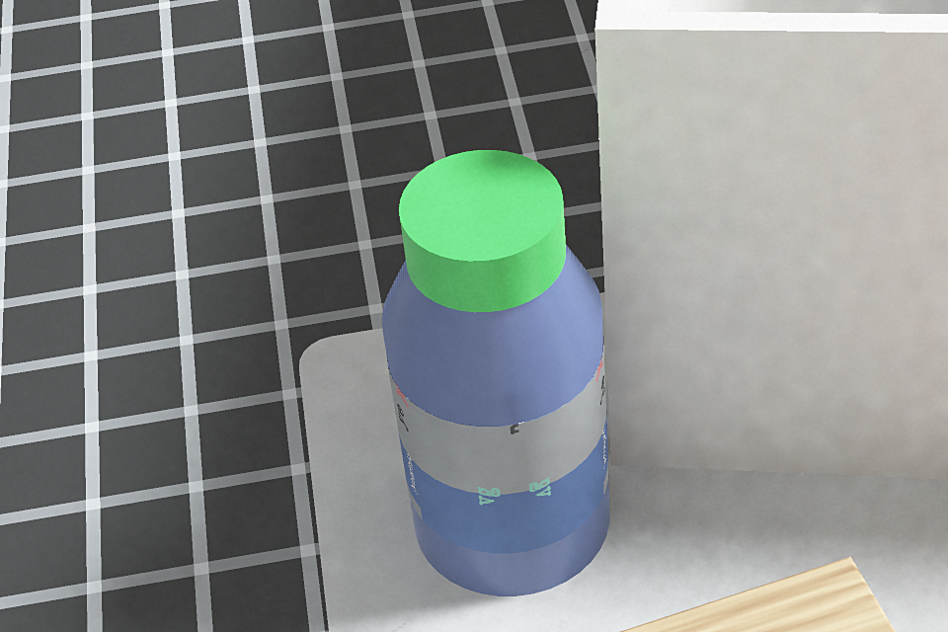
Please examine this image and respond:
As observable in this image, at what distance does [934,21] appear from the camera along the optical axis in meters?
0.320

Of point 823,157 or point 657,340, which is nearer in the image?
point 823,157

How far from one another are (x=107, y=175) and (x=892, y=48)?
245 millimetres

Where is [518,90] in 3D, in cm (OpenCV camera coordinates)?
(1.2, -6.2, 50.8)

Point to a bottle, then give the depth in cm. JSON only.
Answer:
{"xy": [498, 377], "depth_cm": 34.2}

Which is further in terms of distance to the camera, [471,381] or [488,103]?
[488,103]

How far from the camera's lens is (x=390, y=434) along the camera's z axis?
1.386ft

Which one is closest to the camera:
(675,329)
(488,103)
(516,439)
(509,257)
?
(509,257)

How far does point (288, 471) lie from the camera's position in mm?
419

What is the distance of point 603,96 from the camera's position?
0.336m

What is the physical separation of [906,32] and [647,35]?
0.145 feet

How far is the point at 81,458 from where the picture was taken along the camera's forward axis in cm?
42.7

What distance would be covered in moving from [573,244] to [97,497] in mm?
133

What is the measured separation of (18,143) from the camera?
509mm

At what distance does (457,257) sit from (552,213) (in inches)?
0.78

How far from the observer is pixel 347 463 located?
41.8 centimetres

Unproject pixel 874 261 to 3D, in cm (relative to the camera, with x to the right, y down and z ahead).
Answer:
(7.7, -1.1, 35.8)

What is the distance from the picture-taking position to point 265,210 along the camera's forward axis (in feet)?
1.580
